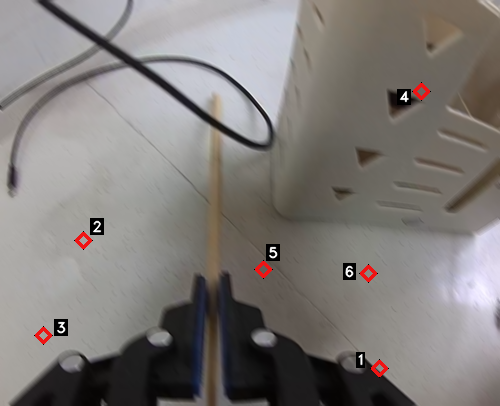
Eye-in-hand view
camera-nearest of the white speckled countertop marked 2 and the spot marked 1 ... spot marked 1
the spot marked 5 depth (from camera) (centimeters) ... 17.1
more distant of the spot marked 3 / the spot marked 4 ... spot marked 3
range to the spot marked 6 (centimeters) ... 17.6
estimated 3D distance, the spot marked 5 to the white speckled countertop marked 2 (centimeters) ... 12.5
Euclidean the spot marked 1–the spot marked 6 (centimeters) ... 6.6
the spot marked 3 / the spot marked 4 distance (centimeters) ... 24.5
